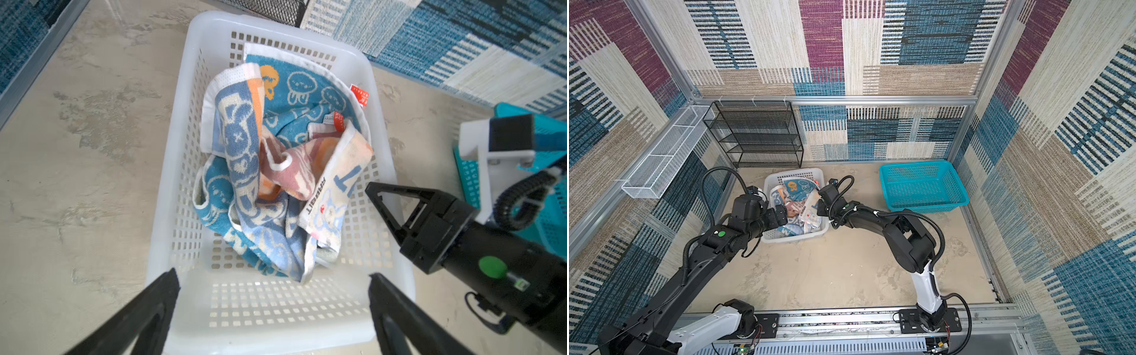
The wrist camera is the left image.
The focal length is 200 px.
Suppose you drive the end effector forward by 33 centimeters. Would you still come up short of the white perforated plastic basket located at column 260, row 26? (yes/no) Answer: no
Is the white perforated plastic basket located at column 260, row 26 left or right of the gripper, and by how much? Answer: From here, 1.1 centimeters to the left.
